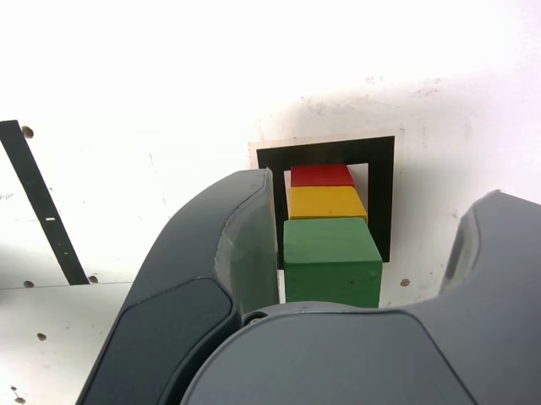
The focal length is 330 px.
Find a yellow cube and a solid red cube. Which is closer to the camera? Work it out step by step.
Yellow cube: at (310, 202), depth ≈ 18.3 cm
Solid red cube: at (318, 175), depth ≈ 22.1 cm
Comparison: 18.3 < 22.1
Closer to the camera: yellow cube
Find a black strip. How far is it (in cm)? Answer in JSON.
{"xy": [19, 153], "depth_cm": 25.0}
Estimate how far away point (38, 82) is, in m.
0.23
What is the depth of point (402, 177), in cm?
24.1
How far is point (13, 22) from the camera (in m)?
0.21
